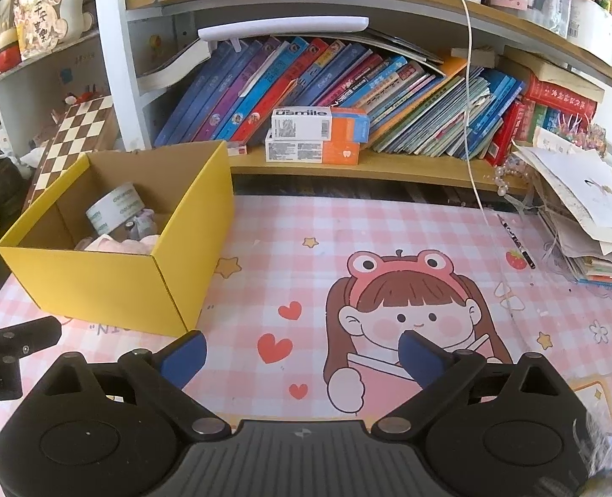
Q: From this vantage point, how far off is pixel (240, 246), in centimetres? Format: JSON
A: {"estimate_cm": 40.6}
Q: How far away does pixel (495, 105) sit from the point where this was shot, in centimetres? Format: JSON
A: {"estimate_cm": 45.4}
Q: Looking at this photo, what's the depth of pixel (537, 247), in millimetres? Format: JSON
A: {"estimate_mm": 417}
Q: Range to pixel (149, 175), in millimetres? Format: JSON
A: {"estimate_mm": 409}
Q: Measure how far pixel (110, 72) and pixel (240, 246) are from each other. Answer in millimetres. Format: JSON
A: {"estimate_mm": 333}
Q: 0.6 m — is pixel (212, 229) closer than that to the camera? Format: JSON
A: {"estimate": true}
